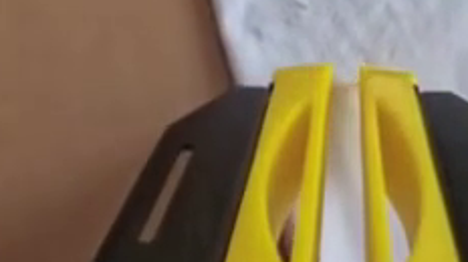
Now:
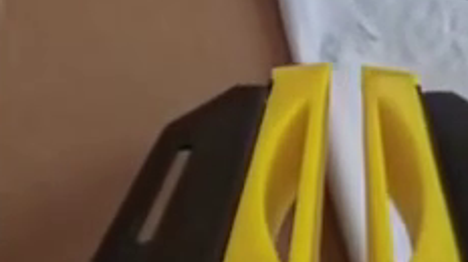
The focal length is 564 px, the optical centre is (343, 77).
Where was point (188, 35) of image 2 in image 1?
[122, 7]
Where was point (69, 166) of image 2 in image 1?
[4, 145]
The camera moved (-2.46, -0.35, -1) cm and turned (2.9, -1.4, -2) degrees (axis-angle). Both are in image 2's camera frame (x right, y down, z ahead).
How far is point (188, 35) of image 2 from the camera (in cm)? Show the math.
Match in image 1: (122, 7)
Lens distortion: too large to triangulate
Depth by eye ≈ 29.4 cm
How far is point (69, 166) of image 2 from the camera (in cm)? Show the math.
Match in image 1: (4, 145)
Lens distortion: too large to triangulate
Depth by eye ≈ 25.2 cm
